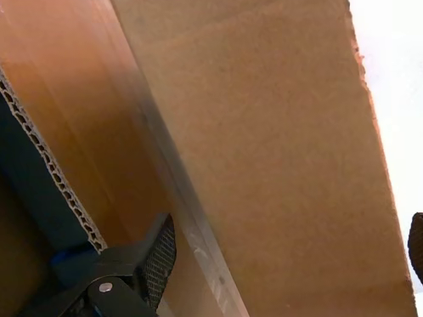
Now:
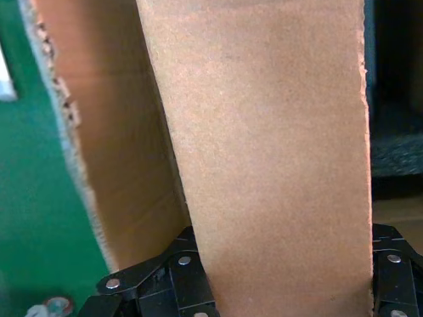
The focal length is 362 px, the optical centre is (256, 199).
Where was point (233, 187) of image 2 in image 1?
moved
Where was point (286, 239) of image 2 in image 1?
moved
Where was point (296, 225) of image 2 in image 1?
moved
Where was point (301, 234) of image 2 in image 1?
moved
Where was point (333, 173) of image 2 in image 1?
moved
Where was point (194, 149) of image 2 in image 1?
moved
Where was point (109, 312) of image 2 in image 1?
on the gripper
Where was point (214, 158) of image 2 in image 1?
moved
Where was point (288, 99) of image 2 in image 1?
moved
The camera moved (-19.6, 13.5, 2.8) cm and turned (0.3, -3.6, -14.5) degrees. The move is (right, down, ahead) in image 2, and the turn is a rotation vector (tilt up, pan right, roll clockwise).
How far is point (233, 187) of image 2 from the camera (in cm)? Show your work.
In image 1: it moved, so can't triangulate
Estimated depth: about 10.7 cm
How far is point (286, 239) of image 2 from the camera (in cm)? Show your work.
In image 1: it moved, so can't triangulate
Estimated depth: about 11.2 cm
